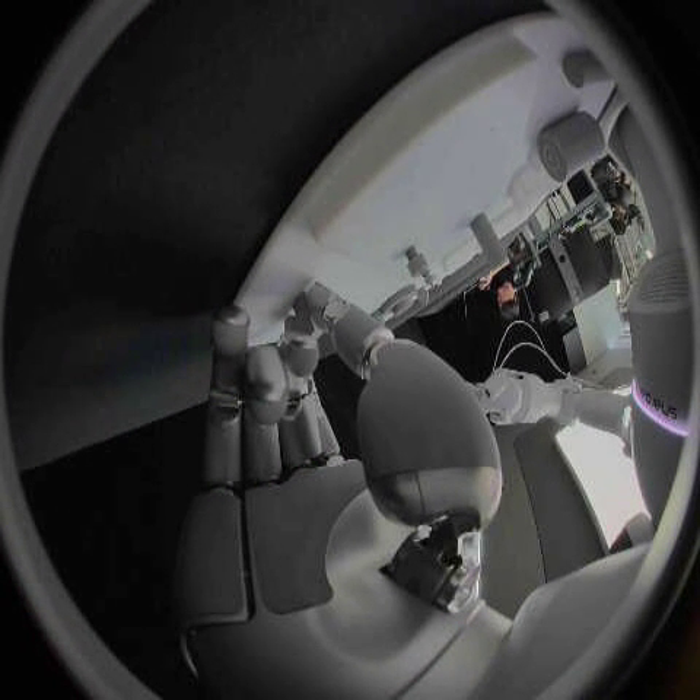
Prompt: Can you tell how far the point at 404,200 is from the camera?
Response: 2.8 inches.

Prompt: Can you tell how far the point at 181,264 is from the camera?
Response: 2.4 inches.

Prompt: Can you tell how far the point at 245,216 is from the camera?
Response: 2.6 inches.

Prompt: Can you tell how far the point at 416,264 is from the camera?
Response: 4.5 inches.

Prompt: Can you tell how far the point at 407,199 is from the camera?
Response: 2.8 inches.

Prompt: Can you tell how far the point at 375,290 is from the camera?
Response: 8.1 inches.

